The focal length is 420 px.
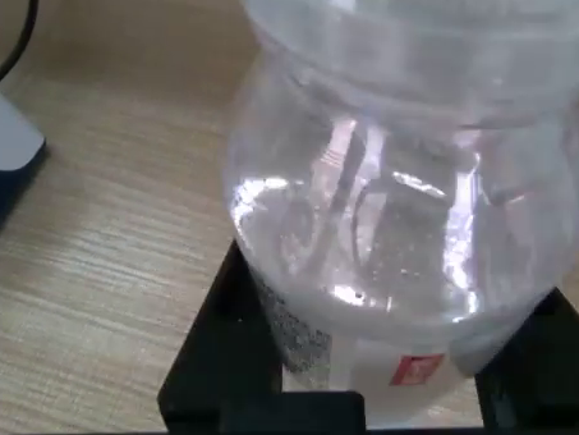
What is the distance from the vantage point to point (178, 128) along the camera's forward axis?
0.858 feet

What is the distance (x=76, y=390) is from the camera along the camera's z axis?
19.7 cm

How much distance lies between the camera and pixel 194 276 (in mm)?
220

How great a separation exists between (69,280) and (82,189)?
0.053 meters

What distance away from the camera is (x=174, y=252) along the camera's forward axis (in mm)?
226

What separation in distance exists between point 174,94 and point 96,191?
79 millimetres

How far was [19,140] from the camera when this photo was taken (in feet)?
0.787

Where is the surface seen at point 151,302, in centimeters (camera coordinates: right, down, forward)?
(-6.8, 4.2, 21.4)

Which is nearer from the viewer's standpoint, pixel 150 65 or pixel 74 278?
pixel 74 278

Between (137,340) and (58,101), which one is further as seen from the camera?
(58,101)

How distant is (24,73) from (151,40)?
0.082 metres

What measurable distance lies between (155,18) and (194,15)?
0.090 feet

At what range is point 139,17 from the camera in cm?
30.3

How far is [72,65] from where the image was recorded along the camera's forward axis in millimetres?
284

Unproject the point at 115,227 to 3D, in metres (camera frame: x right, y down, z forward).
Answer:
(-0.092, 0.005, 0.232)

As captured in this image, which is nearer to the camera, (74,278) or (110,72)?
(74,278)

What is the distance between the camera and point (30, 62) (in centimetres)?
28.8

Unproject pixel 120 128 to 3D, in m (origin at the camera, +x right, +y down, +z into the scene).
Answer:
(-0.101, -0.054, 0.262)

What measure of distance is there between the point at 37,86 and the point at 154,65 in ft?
0.237

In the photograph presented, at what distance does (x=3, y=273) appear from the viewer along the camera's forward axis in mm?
222

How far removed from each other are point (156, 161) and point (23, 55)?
0.130m
